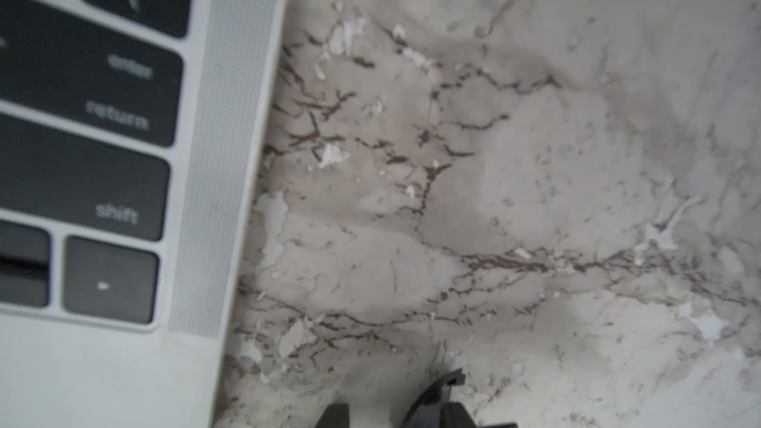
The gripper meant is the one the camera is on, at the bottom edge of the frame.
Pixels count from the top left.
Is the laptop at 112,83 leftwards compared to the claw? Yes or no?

Yes.

